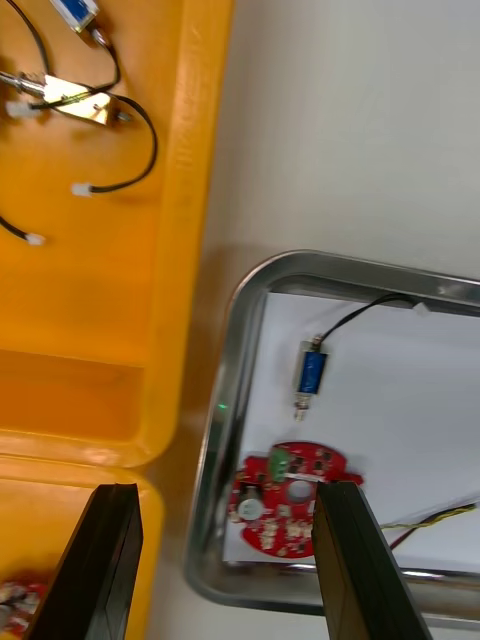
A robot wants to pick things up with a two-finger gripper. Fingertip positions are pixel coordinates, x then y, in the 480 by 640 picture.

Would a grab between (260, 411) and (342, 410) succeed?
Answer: No

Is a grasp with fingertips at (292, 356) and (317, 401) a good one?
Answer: No

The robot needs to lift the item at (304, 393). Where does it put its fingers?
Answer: [[276, 376], [333, 382]]

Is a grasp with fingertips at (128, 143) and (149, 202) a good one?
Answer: No

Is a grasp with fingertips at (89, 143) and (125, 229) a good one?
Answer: Yes

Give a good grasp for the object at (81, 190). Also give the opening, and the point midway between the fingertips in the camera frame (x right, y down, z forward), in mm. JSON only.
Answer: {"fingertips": [[101, 156], [129, 212]], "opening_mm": 30, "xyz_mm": [-59, -64, 201]}

